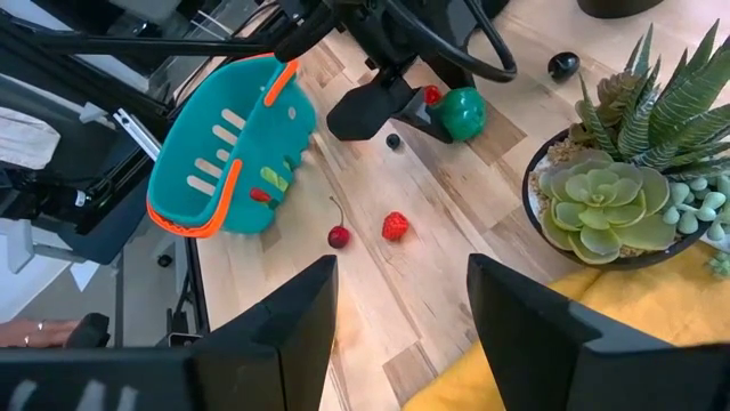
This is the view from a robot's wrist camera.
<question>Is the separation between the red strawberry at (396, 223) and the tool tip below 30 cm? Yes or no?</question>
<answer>Yes</answer>
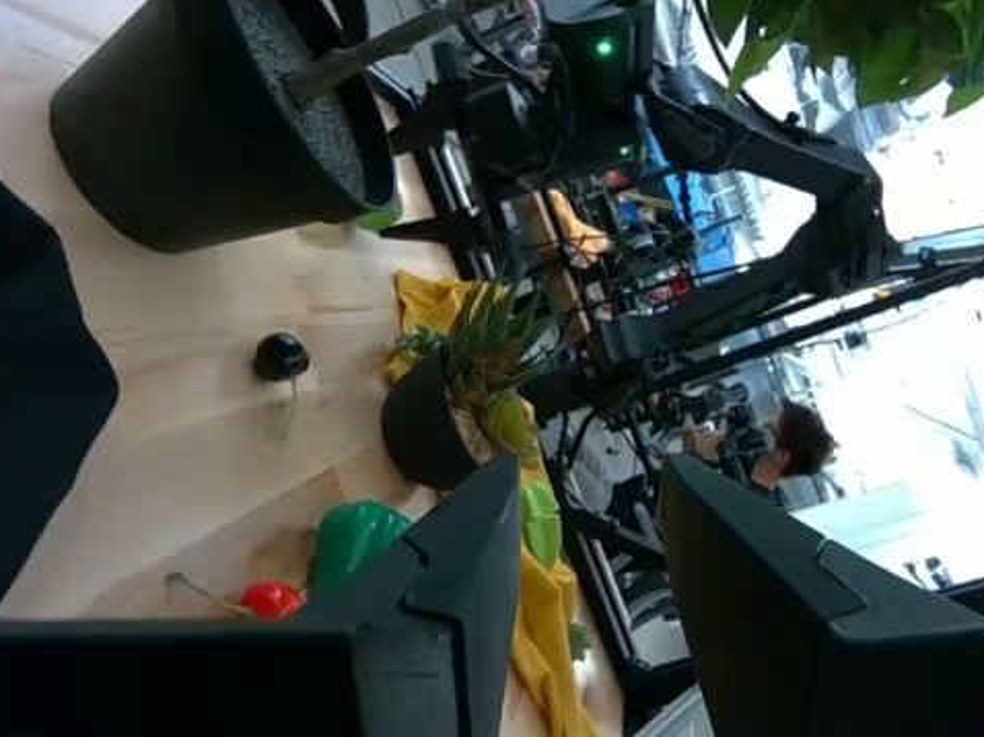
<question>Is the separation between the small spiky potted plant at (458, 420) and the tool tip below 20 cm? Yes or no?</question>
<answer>No</answer>
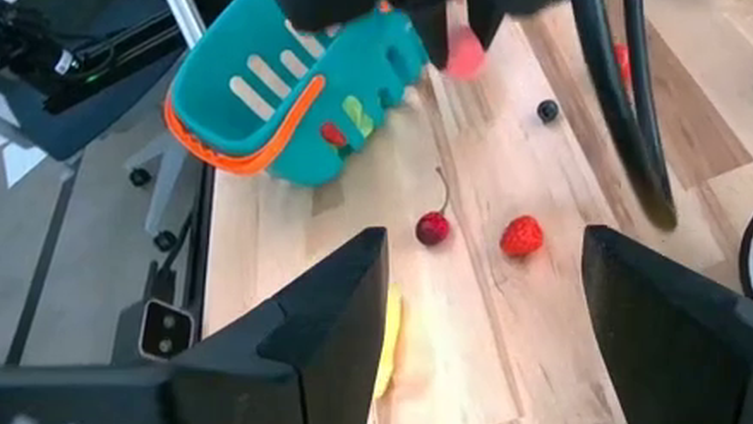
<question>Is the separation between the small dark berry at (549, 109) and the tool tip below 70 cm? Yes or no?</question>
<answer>Yes</answer>
